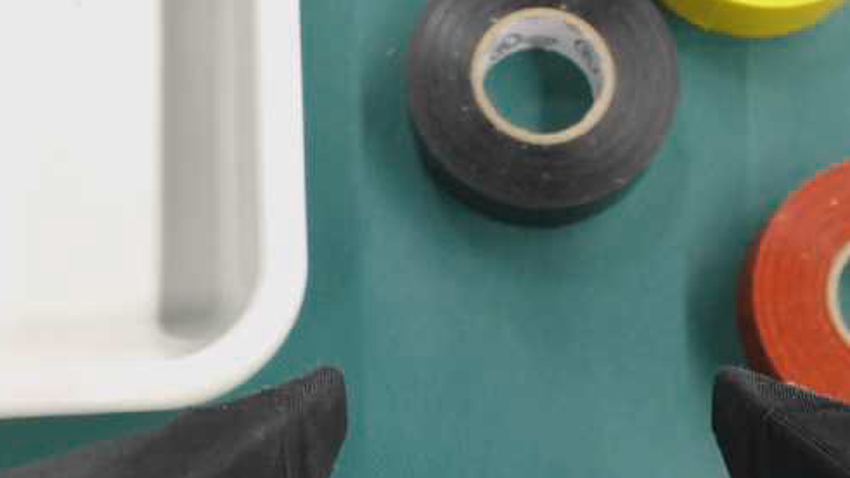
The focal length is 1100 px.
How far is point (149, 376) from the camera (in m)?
0.237
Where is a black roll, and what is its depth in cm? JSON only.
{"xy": [551, 0], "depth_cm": 28.5}
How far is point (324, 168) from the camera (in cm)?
29.1
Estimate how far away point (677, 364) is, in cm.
28.8
